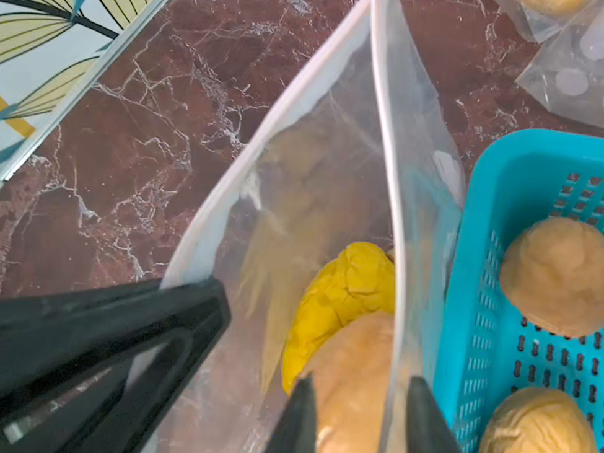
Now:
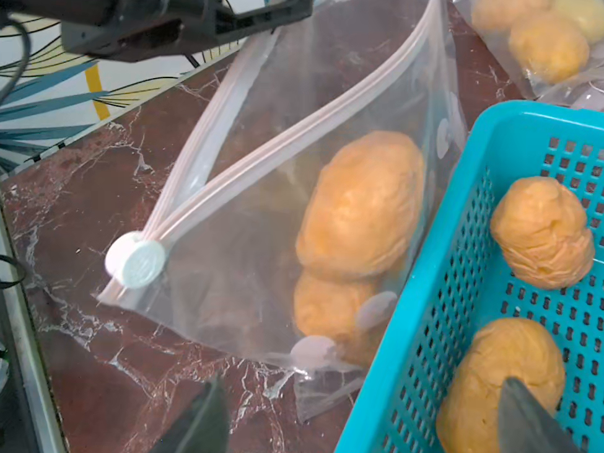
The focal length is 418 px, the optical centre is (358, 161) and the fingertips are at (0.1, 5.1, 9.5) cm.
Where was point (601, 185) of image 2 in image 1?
out of view
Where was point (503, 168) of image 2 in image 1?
[509, 207]
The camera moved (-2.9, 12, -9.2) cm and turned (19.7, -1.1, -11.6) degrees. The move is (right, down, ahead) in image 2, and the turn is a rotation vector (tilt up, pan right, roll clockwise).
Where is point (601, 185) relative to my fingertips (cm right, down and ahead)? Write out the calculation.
In image 1: out of view, so can't triangulate
Depth by eye ≈ 29.7 cm
Right of the camera ≈ 17.4 cm
Down from the camera ≈ 1.6 cm
Offset = (right, down, depth) − fingertips = (17.4, 1.6, 29.7) − (0.1, 5.1, 9.5) = (17.3, -3.5, 20.2) cm
Would the fingertips close on that exact spot? no
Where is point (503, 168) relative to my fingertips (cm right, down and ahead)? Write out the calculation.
In image 1: (509, 207)
Lens distortion: small
Without the rotation = (509, 207) rotated by (-19.7, 1.1, 11.6) degrees = (507, 401)
Disparity in y = 401 − 168 = 233 px
Pixels from centre = 401 − 161 = 240 px
Depth = (focal length × move down − pixels from centre × move ahead) / disparity = (418 × 12 − 240 × (-9.2)) / 233 = (5016 − (-2208)) / 233 = 7224 / 233 = 31.0 cm
Right of the camera = (x − centre x) × depth / focal length = (503 − 358) × 31.0 / 418 = 10.8 cm
Down from the camera = (y − centre y) × depth / focal length = (168 − 161) × 31.0 / 418 = 0.5 cm
Offset = (right, down, depth) − fingertips = (10.8, 0.5, 31.0) − (0.1, 5.1, 9.5) = (10.7, -4.6, 21.5) cm
Would the fingertips close on that exact spot? no
